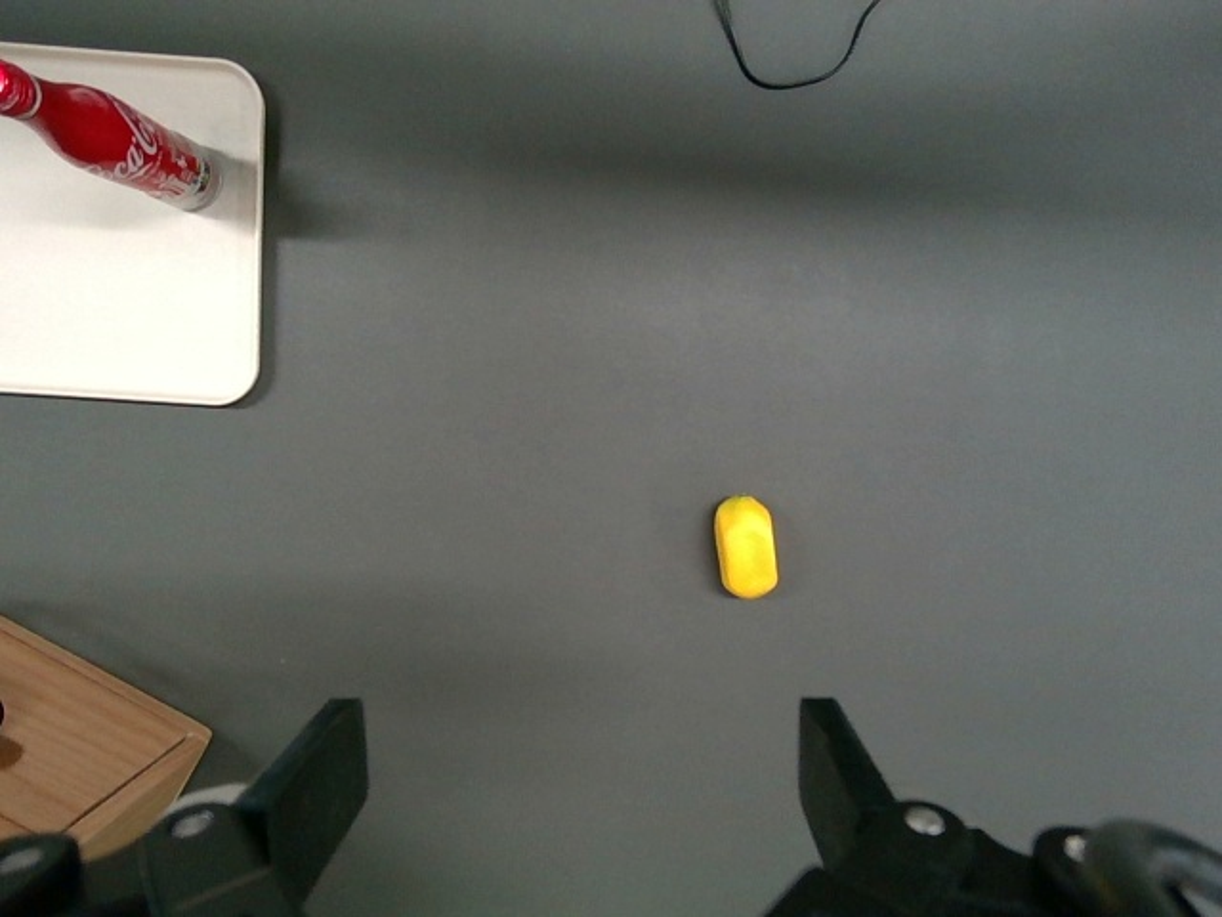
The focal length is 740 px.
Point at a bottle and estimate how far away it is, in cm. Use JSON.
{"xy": [117, 142], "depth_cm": 46.8}
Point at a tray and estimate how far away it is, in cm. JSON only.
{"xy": [132, 308], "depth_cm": 58.5}
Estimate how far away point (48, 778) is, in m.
0.491
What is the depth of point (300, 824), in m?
0.112
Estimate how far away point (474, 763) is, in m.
0.625
